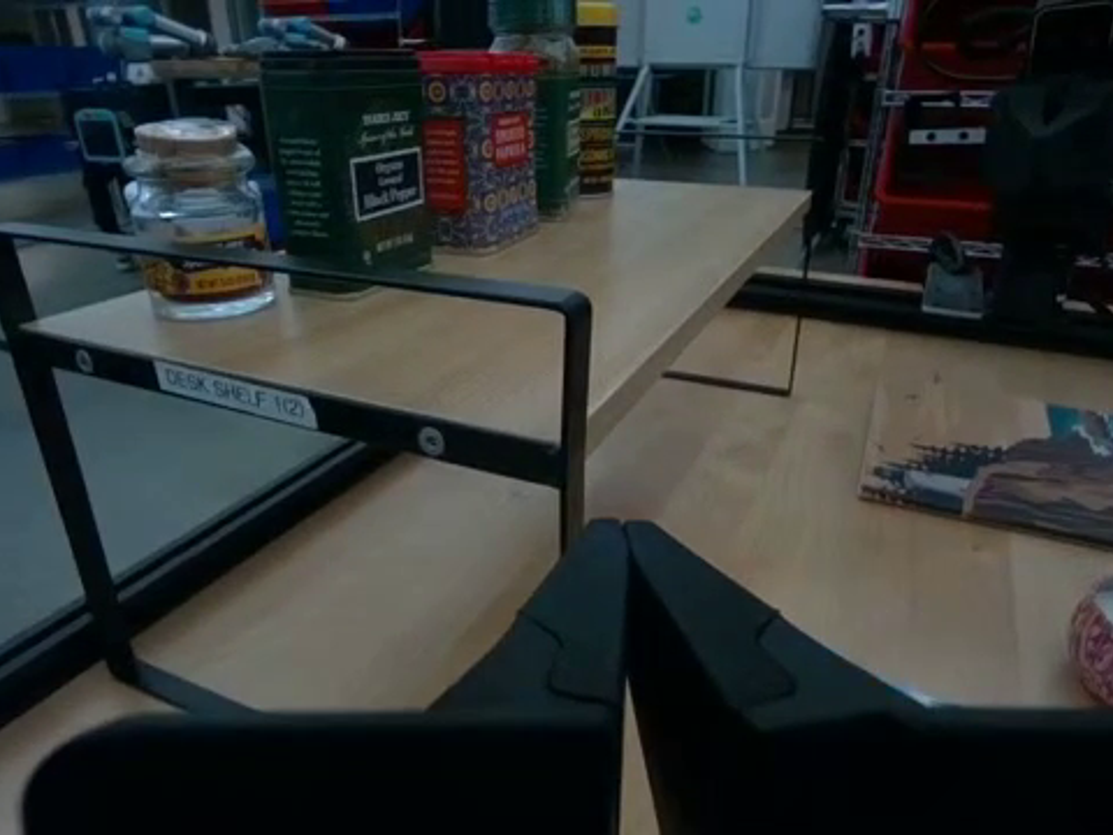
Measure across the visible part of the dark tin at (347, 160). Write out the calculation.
Real span ≈ 5.7 cm
Opposite edges: (272, 166), (423, 155)
Span in the image = sqrt((423 - 272)^2 + (166 - 155)^2) = 151 px
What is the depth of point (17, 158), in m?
4.81
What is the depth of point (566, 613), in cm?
7.4
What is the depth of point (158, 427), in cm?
223.7
